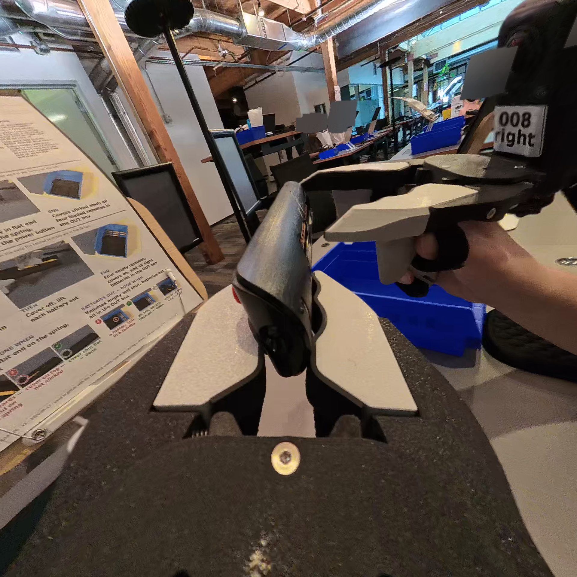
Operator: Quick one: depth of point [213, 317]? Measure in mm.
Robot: about 92 mm
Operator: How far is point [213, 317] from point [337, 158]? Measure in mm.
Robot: about 4375 mm
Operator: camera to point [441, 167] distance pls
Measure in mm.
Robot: about 174 mm
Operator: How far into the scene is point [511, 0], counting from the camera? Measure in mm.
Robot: about 4327 mm
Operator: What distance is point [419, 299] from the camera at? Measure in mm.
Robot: about 491 mm
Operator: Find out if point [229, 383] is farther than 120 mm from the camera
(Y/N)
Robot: N
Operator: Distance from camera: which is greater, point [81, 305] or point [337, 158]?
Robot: point [337, 158]
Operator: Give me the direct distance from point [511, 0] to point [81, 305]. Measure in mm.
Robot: about 7806 mm
